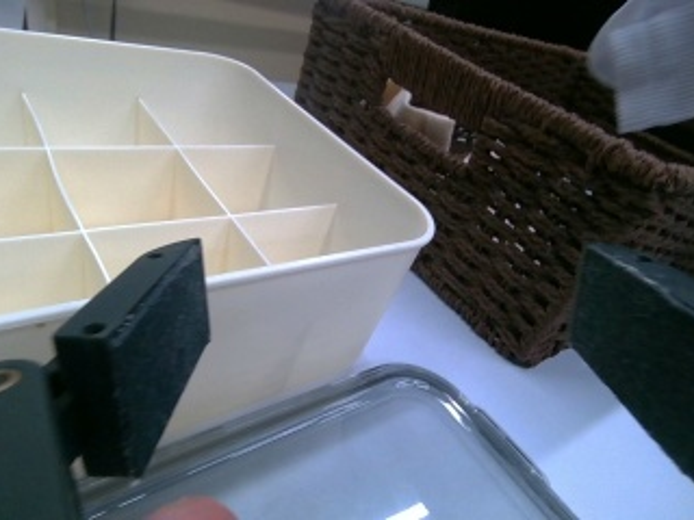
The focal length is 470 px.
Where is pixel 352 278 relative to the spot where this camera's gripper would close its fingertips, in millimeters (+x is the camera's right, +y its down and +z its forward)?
(-7, 0, 47)

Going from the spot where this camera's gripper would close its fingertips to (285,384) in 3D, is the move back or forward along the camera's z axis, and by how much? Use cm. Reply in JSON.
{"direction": "forward", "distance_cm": 7.1}

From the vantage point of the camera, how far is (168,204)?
245mm

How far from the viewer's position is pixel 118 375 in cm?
6.5

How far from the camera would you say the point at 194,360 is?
93 mm

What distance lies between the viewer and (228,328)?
139 millimetres

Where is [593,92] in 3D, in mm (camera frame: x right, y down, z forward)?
(282, -193, 539)

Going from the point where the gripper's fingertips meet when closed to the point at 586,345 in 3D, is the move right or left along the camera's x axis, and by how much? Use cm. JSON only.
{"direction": "right", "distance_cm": 3.9}

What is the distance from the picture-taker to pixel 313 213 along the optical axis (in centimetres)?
22.6

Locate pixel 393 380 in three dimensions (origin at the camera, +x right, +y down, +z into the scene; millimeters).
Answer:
(21, 56, 217)

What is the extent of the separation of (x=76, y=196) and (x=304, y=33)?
5.155 feet

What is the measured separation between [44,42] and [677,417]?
28.7cm

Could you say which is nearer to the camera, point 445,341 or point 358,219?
point 358,219

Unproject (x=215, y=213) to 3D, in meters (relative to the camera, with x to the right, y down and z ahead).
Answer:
(-0.058, -0.021, 0.208)

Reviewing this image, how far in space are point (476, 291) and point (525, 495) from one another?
105 millimetres

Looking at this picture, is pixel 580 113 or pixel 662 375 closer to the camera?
pixel 662 375

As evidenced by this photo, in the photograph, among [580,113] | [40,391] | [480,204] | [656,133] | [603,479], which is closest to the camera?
[40,391]

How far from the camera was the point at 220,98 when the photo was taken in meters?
0.290

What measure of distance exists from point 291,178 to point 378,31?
110 mm

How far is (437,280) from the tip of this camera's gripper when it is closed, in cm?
17.5

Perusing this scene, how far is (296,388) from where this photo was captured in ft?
0.629

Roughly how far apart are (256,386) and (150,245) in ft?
0.226

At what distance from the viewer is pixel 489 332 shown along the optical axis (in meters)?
0.258

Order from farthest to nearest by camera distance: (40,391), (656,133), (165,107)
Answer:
(656,133) → (165,107) → (40,391)

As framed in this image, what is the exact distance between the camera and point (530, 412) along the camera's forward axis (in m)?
0.228

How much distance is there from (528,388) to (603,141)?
0.125 m

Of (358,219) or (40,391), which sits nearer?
(40,391)
